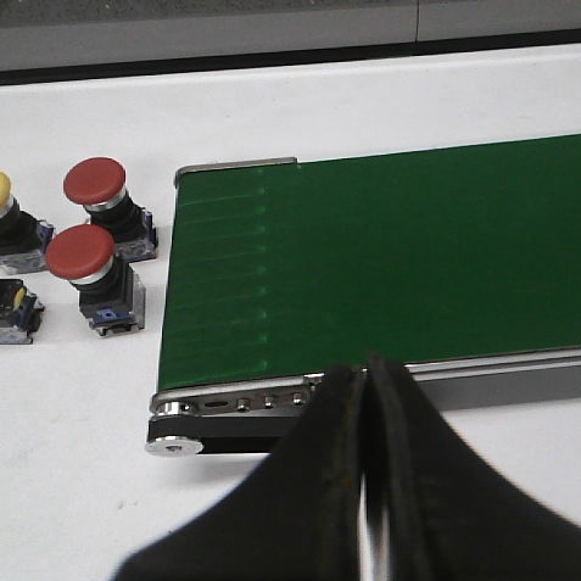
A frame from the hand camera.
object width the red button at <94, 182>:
0.037m
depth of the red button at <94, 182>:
0.378m
